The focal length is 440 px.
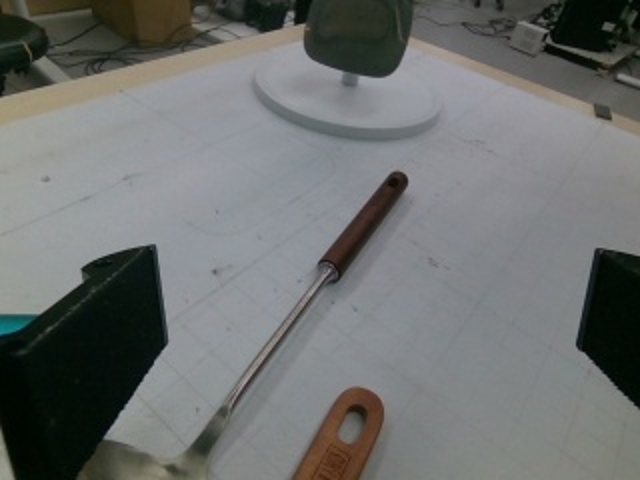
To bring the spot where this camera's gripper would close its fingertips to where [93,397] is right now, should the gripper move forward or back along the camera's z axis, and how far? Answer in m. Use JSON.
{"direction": "back", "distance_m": 0.046}

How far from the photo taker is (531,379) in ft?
0.790

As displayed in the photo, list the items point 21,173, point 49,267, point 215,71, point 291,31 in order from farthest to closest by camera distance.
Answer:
1. point 291,31
2. point 215,71
3. point 21,173
4. point 49,267

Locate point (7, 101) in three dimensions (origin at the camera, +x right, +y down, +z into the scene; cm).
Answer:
(-28.3, -12.6, 39.5)

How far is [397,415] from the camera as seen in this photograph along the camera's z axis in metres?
0.216

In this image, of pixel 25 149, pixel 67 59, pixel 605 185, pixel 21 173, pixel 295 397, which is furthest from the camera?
pixel 67 59

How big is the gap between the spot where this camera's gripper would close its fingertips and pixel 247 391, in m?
0.132

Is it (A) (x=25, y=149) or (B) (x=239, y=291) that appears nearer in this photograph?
(B) (x=239, y=291)

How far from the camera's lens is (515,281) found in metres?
0.298

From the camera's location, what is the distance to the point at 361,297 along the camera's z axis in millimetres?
270

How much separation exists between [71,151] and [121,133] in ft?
0.144

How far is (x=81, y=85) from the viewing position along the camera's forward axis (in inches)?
16.88

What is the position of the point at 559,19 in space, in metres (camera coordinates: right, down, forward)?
(1.495, -1.382, 2.662)

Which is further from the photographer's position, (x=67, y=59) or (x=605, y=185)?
(x=67, y=59)

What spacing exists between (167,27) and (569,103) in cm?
203.4

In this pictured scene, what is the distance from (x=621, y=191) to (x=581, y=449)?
29.1 centimetres

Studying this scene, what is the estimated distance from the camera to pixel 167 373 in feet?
0.719

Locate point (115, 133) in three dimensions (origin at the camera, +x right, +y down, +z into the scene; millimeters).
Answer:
(-175, -91, 372)

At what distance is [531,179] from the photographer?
1.316ft

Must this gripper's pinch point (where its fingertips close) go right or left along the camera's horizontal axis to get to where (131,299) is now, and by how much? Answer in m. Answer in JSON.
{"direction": "left", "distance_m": 0.045}

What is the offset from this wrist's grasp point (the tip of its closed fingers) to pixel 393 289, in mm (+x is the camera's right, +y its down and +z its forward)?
(35, 24, 165)

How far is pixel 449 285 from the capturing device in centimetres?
28.7

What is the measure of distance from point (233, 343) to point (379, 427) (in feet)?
0.289

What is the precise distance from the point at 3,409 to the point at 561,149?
1.682ft

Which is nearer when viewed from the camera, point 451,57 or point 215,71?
point 215,71

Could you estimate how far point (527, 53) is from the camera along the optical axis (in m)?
2.727

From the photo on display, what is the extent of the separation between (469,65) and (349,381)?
1.841 ft
